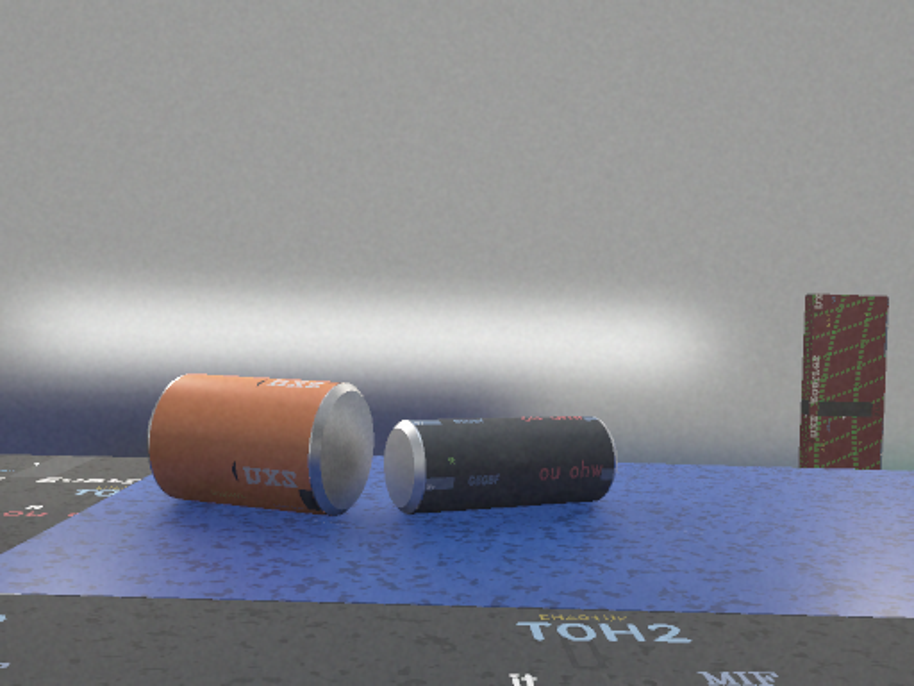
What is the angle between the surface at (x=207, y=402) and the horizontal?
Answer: about 49°
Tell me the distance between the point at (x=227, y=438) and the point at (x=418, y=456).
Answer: about 10.4 cm
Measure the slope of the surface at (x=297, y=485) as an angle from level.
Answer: about 64°
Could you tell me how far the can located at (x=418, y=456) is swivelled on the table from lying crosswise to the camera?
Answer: about 26°
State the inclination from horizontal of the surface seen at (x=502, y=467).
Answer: about 86°
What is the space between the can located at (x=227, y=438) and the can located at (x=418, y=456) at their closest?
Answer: about 0.7 cm
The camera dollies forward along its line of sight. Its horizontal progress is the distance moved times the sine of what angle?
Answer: about 88°
